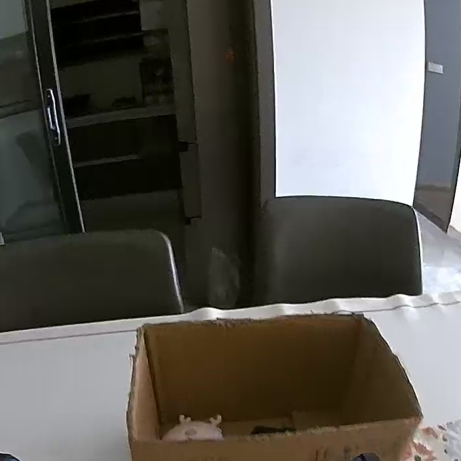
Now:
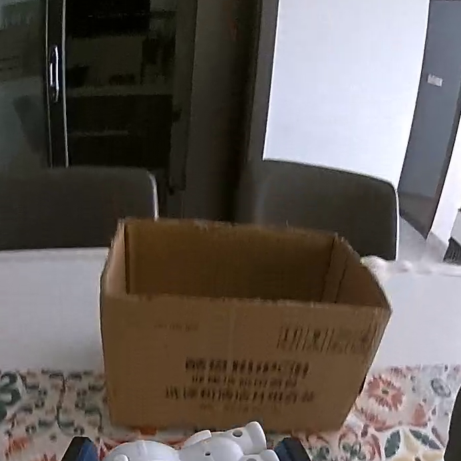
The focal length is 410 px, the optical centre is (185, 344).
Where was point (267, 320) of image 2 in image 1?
[297, 446]
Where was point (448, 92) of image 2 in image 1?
[450, 78]
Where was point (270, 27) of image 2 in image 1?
[266, 44]
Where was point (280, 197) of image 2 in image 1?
[299, 236]
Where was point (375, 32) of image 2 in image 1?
[374, 36]
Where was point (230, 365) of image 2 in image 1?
out of view
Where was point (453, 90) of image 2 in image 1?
[455, 75]
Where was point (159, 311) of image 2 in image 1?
[189, 451]
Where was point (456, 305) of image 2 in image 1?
out of view
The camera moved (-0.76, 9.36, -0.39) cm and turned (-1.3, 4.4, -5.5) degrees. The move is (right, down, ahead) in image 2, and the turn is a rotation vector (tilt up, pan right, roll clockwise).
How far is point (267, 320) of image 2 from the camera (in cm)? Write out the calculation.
Match in image 1: (297, 446)
Lens distortion: too large to triangulate
Estimated depth ~ 30.0 cm
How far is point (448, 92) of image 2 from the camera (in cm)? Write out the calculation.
Match in image 1: (450, 78)
Lens distortion: too large to triangulate
Estimated depth ~ 253.6 cm
